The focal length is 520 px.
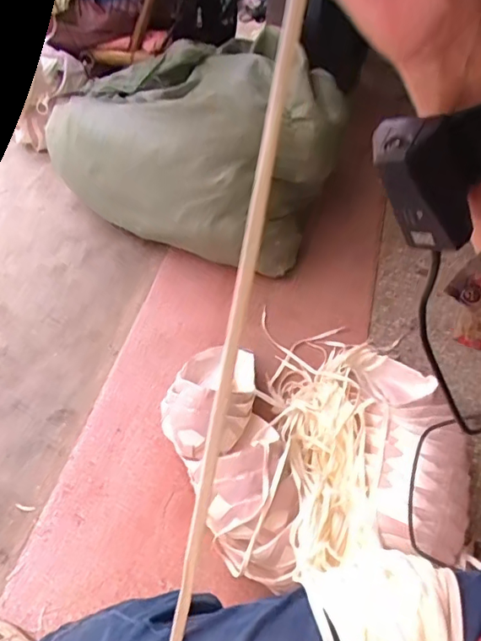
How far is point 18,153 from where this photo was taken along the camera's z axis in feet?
5.57

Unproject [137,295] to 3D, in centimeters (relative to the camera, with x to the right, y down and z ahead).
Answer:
(-24.0, -5.8, 119.4)

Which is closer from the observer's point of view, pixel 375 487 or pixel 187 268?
pixel 375 487

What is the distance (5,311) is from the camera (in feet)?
3.96

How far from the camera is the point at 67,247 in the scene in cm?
132.4

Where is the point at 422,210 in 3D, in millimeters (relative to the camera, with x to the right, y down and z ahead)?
(86, -52, 243)

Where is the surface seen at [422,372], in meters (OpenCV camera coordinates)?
(0.363, 0.104, 1.027)

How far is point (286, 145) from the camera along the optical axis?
1068 mm

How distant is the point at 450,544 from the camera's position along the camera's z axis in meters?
0.74

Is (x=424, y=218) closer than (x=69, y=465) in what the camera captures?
Yes

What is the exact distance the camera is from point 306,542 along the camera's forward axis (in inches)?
27.67

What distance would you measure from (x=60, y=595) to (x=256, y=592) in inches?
12.09

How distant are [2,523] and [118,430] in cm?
24.6

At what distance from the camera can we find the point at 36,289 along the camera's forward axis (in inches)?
48.97

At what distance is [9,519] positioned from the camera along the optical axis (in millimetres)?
894

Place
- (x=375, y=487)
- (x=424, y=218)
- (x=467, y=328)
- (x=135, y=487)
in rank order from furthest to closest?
(x=135, y=487) → (x=375, y=487) → (x=467, y=328) → (x=424, y=218)

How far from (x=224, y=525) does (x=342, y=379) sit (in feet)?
1.15

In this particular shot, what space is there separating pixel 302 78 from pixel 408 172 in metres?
0.88

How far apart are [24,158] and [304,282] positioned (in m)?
1.03

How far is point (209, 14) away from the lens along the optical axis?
1.37m

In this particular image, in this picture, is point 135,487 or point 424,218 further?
point 135,487

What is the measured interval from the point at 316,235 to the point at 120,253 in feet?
1.61

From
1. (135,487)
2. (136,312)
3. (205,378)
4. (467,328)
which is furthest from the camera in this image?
(136,312)
